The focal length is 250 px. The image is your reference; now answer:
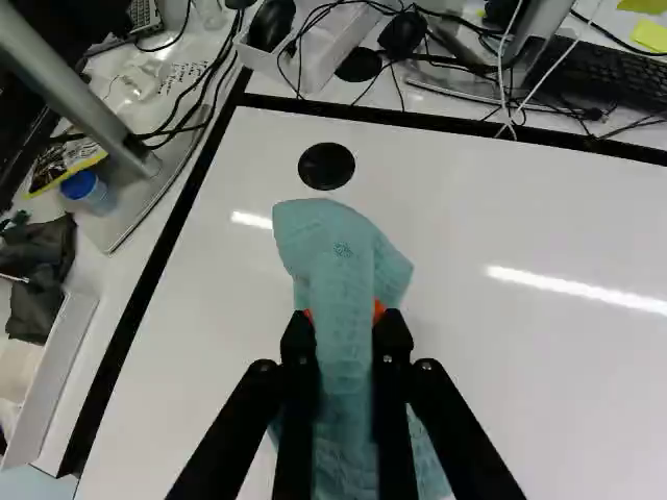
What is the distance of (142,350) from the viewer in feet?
1.025

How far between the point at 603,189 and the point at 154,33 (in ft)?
3.181

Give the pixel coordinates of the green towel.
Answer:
[339,255]

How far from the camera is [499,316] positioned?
1.003 ft

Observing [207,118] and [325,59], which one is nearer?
[325,59]

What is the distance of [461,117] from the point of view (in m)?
0.398

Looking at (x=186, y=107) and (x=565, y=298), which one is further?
(x=186, y=107)

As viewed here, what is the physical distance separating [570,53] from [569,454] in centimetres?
57.1

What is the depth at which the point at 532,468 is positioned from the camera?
0.256 m

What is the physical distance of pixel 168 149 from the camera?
46.2cm

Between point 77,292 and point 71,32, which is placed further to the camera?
point 77,292

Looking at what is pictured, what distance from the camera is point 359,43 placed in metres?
0.451

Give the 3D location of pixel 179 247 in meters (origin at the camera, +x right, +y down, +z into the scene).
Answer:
(-0.233, -0.017, 0.354)

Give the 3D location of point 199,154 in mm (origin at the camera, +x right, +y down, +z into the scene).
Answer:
(-271, -198, 466)

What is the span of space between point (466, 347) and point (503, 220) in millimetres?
184

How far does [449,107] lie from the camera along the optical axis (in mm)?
404

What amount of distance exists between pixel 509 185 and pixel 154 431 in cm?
56.2

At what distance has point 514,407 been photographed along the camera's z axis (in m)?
0.275
